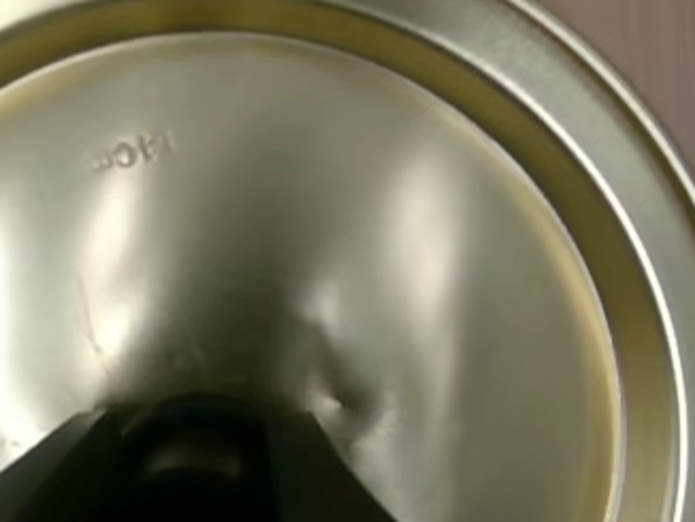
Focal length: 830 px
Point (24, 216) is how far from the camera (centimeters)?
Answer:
13.9 cm.
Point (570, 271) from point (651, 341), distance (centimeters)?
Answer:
1.8 cm.
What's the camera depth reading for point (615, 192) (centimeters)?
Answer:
14.5 cm.
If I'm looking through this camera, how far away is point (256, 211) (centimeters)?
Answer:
14.3 cm.
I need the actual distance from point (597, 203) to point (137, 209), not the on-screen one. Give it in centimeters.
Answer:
7.9 cm.
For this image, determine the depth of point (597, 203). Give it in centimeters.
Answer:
14.6 cm.
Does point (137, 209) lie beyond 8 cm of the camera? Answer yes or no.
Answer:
Yes.
